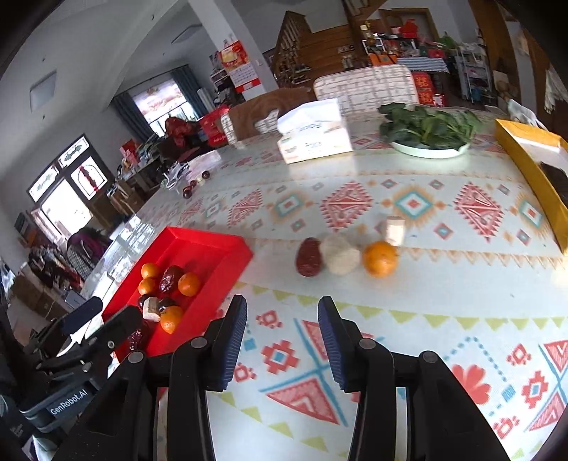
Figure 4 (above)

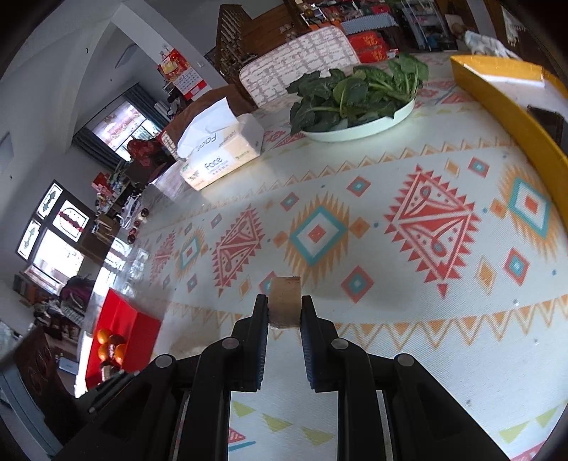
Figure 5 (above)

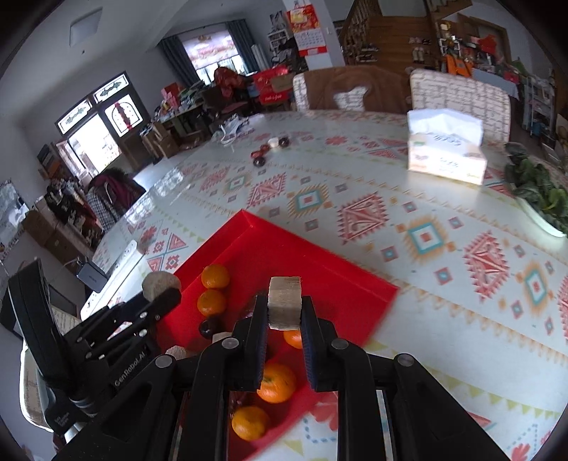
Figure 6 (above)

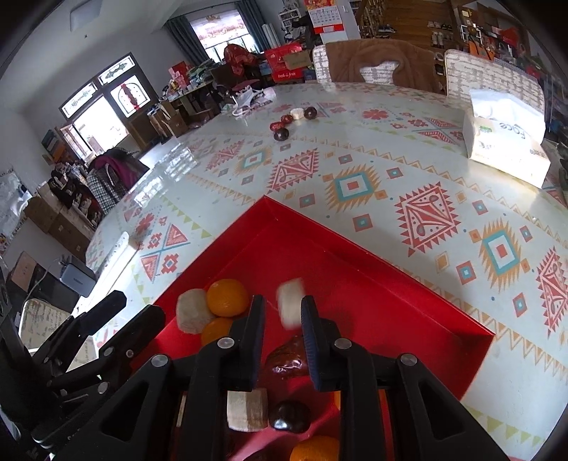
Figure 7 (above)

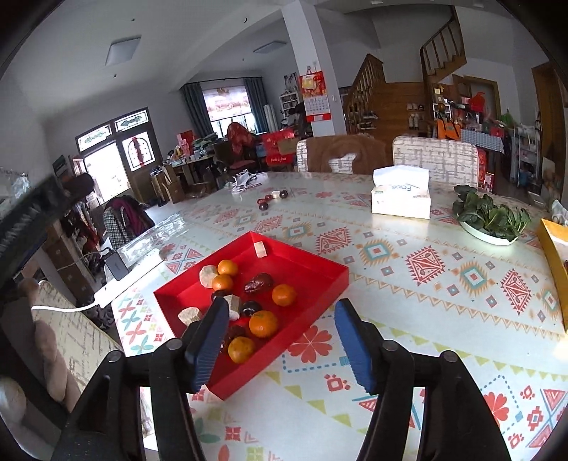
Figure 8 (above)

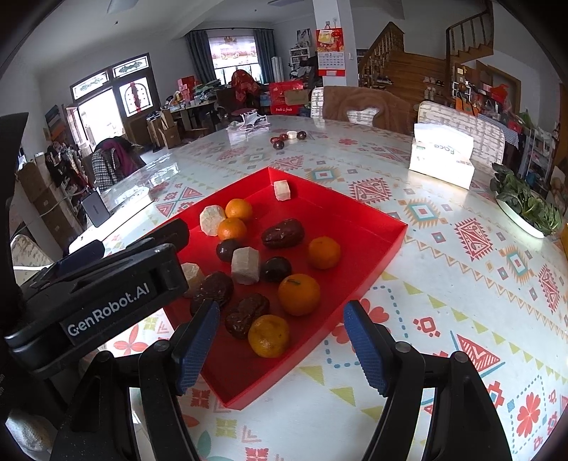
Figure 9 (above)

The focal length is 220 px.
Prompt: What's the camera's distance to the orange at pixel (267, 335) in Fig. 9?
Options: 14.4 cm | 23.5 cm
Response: 14.4 cm

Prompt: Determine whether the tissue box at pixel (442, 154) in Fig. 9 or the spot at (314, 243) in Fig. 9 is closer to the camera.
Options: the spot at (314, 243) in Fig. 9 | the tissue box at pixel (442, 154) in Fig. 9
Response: the spot at (314, 243) in Fig. 9

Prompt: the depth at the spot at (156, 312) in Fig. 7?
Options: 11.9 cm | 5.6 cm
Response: 11.9 cm

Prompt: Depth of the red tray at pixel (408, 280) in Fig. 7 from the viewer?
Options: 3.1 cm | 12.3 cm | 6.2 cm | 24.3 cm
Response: 12.3 cm

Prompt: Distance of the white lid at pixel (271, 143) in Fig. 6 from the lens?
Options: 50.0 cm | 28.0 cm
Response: 50.0 cm

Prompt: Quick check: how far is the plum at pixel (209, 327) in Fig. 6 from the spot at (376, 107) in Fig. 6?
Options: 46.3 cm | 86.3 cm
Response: 86.3 cm

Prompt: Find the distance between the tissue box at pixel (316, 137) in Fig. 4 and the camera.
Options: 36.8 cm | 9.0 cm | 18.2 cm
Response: 36.8 cm

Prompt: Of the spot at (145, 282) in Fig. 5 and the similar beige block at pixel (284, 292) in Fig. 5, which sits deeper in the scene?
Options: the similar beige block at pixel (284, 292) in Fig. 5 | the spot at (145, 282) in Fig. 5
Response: the spot at (145, 282) in Fig. 5

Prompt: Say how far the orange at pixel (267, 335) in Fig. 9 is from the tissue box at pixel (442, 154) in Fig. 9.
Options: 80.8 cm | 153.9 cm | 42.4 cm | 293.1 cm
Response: 42.4 cm

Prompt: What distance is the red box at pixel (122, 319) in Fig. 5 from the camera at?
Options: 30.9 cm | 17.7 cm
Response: 30.9 cm

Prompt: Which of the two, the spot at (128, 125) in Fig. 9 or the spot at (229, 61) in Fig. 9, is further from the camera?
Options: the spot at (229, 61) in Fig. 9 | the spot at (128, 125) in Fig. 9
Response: the spot at (229, 61) in Fig. 9

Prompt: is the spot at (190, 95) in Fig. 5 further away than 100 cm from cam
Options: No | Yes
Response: Yes

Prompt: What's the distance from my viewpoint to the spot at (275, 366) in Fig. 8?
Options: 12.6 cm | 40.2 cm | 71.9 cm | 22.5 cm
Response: 22.5 cm

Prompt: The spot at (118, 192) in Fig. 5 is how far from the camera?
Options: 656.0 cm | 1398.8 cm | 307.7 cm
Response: 307.7 cm

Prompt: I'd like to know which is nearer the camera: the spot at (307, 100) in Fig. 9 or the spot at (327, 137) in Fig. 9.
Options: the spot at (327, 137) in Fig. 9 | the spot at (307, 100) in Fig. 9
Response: the spot at (327, 137) in Fig. 9

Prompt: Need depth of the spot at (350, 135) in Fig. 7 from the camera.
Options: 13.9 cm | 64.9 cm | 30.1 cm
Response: 30.1 cm

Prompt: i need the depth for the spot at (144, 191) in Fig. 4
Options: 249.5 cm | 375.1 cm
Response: 375.1 cm

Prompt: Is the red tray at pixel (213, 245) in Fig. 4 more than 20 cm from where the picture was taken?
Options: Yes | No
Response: Yes

